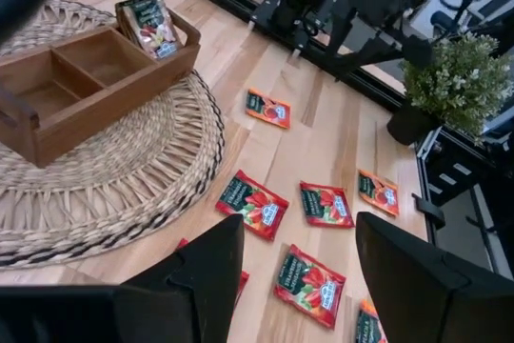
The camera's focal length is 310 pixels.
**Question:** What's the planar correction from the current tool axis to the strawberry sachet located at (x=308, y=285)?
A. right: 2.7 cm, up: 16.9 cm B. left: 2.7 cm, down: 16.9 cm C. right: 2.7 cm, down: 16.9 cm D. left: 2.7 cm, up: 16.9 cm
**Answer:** C

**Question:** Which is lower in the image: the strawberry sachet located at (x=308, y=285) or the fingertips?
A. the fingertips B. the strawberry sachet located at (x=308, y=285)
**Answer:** B

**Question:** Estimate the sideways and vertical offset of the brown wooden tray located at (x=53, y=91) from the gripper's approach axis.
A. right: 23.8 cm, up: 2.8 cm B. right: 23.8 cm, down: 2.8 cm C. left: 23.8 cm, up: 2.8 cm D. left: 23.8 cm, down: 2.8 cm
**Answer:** C

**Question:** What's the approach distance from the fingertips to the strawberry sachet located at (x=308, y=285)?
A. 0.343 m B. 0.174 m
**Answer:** B

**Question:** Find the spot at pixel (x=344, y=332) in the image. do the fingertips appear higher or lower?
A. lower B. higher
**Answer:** B

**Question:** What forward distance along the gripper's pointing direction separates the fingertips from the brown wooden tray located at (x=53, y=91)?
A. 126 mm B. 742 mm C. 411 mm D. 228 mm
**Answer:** D

